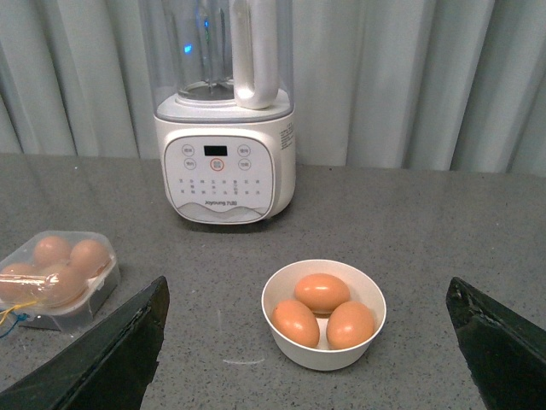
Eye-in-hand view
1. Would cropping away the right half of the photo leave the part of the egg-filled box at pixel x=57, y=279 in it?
yes
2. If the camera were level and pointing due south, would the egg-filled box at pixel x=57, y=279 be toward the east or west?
east
